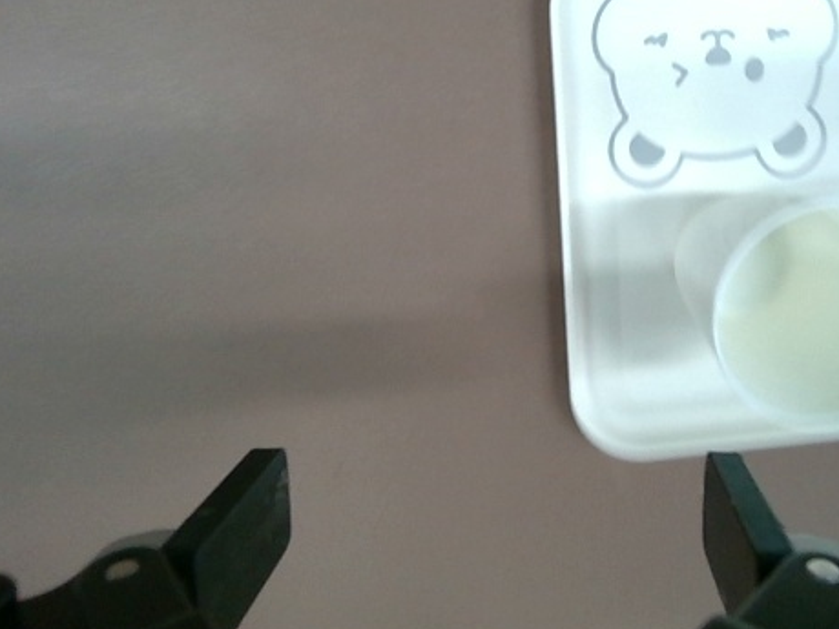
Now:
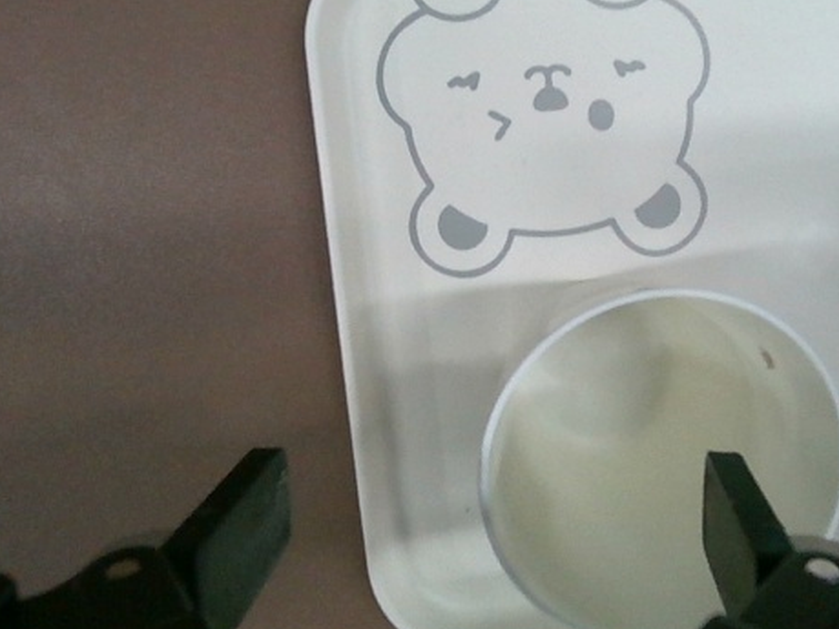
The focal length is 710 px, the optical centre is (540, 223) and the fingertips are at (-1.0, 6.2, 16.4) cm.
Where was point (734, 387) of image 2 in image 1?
out of view
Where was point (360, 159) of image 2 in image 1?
[576, 96]
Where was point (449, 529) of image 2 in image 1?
[622, 371]
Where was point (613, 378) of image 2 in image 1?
[748, 267]
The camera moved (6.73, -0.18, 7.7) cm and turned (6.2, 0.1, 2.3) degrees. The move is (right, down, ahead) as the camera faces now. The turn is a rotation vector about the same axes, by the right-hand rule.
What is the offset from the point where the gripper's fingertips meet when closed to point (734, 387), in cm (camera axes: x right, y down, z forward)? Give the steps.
In image 1: out of view, so can't triangulate
Depth ~ 20.4 cm
Right of the camera = (x - centre x) * depth / focal length = (734 - 540) * 20.4 / 710 = 5.6 cm
Down from the camera = (y - centre y) * depth / focal length = (387 - 223) * 20.4 / 710 = 4.7 cm
Offset = (right, down, depth) - fingertips = (5.6, 4.7, 20.4) - (-1.0, 6.2, 16.4) = (6.6, -1.5, 4.0) cm
Between the fingers? no
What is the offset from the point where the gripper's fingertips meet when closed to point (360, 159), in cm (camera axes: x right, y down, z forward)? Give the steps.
In image 1: (576, 96)
Lens distortion: small
Corrected for the turn = (576, 96) rotated by (-6.2, -0.1, -2.3) degrees = (571, 173)
Disparity in x = 571 - 360 = 211 px
Pixels from centre = 571 - 540 = 31 px
Depth = (focal length * move right - pixels from centre * move ahead) / disparity = (710 * 6.73 - 31 * 7.7) / 211 = (4778.3 - 238.7) / 211 = 4539.6 / 211 = 21.5 cm
Right of the camera = (x - centre x) * depth / focal length = (360 - 540) * 21.5 / 710 = -5.5 cm
Down from the camera = (y - centre y) * depth / focal length = (159 - 223) * 21.5 / 710 = -1.9 cm
Offset = (right, down, depth) - fingertips = (-5.5, -1.9, 21.5) - (-1.0, 6.2, 16.4) = (-4.5, -8.1, 5.1) cm
Between the fingers? no
